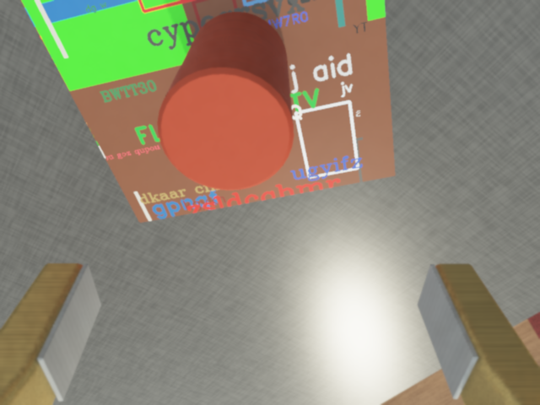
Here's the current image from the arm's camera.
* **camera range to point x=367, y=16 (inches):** 6.8
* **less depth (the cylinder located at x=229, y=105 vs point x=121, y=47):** cylinder located at x=229, y=105
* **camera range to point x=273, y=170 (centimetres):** 13.5
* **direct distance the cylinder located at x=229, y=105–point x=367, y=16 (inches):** 3.4
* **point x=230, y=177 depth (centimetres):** 13.7
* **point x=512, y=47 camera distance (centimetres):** 19.9
